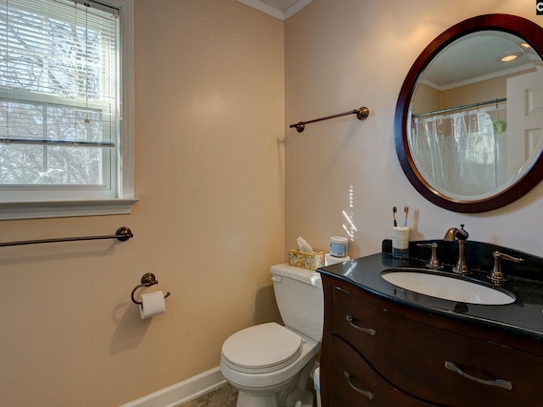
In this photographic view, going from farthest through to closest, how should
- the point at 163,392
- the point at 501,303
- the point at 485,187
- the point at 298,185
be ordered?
the point at 298,185 > the point at 163,392 > the point at 485,187 > the point at 501,303

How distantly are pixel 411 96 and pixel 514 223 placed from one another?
70 centimetres

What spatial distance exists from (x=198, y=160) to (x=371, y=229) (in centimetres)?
107

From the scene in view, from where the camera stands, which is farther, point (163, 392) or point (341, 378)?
point (163, 392)

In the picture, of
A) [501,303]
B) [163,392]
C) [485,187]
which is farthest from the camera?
[163,392]

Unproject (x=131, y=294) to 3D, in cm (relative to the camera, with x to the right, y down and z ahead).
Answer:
(-73, 48, 148)

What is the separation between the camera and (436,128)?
1.36 meters

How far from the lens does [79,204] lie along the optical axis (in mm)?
1322

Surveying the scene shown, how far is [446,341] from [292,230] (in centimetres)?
135

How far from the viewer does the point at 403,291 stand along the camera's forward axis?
95 centimetres

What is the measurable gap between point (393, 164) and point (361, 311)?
2.62 ft

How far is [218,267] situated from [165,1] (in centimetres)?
156

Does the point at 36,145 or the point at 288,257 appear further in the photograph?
the point at 288,257

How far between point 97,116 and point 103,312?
3.25 feet

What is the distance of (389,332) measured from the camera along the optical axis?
0.94 meters

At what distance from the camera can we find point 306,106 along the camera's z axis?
6.42 ft

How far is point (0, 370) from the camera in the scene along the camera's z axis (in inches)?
46.6

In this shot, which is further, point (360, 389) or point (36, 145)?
point (36, 145)

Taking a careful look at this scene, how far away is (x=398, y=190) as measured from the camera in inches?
58.2

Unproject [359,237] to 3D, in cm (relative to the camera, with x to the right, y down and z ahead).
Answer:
(49, 19, 164)

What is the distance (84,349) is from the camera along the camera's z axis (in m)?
1.37

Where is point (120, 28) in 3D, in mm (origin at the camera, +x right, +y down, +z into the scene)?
(-759, -883, 1418)

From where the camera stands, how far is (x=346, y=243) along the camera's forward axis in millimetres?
1654
